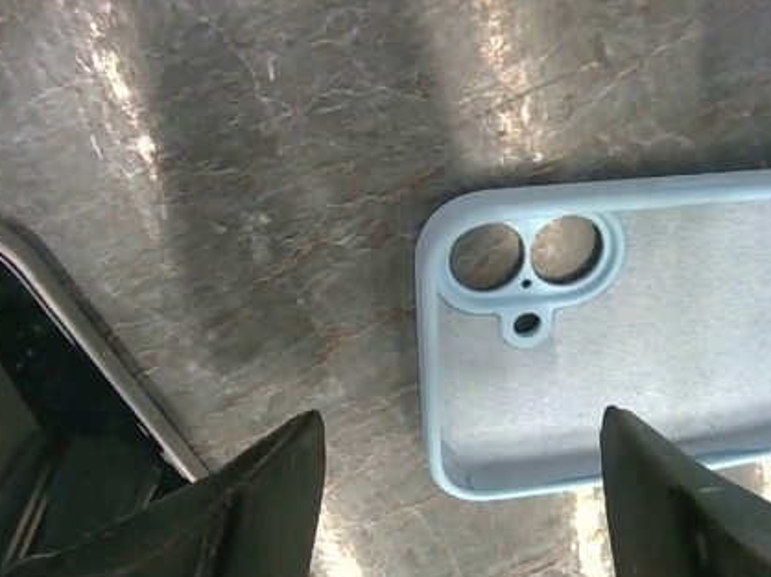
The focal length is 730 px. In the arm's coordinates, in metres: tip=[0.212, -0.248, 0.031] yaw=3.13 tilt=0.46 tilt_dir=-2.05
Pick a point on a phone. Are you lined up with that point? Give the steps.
Phone: at (13, 437)
Spot straight below the gripper: (442, 381)
Gap right in the picture: about -0.089 m
Gap up in the picture: about 0.001 m
Picture right, in the arm's axes = (cos(yaw), sin(yaw)) = (cos(3.13), sin(3.13)) = (-1.000, 0.012)
Picture up, in the arm's axes = (-sin(yaw), cos(yaw)) = (-0.012, -1.000)
Move = gap right * picture right + gap up * picture up = -0.089 * (-1.000, 0.012) + 0.001 * (-0.012, -1.000) = (0.089, -0.002) m
New position = tip + move = (0.212, -0.248) + (0.089, -0.002) = (0.301, -0.250) m
Length of the move = sqrt(0.089^2 + (-0.002)^2) = 0.089 m
Lined up (within 0.02 m)? 0.089 >= 0.02, so no
